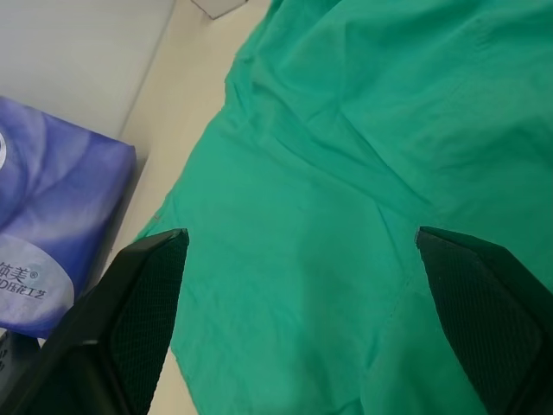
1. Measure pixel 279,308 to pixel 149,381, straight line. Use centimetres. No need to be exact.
Somewhere around 11 centimetres.
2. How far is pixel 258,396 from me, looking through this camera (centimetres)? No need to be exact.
17 centimetres from the camera.
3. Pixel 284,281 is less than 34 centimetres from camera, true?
yes
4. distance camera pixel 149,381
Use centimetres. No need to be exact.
It's 7 centimetres away.
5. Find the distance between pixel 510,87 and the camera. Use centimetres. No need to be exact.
Roughly 13 centimetres from the viewpoint.
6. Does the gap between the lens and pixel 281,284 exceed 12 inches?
no
